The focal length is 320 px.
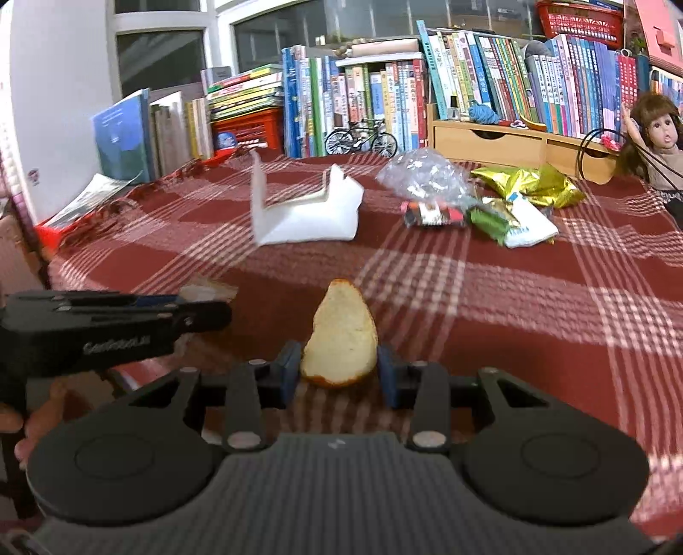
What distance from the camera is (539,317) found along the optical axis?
19.3 cm

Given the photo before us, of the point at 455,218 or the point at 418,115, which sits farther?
the point at 418,115

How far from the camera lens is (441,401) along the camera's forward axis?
0.230 feet

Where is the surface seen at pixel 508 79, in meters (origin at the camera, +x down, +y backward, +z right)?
(-0.422, -0.525, 0.371)

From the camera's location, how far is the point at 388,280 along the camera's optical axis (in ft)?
0.830

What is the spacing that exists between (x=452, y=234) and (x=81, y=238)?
1.733ft

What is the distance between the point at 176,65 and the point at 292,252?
3.183ft

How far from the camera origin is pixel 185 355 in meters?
0.204

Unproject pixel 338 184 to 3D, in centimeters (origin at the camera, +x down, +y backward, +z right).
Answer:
(-10.0, -35.0, 0.0)

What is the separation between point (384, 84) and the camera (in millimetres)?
634

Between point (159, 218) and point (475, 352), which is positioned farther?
point (159, 218)

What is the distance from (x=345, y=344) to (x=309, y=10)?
1114mm

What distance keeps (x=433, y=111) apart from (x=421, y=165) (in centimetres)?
35.2

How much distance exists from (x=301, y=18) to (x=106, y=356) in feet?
3.759

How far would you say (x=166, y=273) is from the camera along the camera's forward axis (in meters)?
0.299

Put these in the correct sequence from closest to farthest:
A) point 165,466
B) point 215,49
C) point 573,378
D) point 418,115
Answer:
point 165,466 < point 573,378 < point 418,115 < point 215,49

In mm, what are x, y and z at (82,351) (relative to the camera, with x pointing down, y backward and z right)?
(31, -94, -102)

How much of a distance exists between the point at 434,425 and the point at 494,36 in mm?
770

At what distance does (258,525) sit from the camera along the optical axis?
35 mm

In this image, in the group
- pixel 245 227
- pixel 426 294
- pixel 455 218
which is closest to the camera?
pixel 426 294

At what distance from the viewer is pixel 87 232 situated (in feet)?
1.291

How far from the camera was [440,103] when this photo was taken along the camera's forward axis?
1.975ft

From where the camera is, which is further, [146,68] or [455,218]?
[146,68]
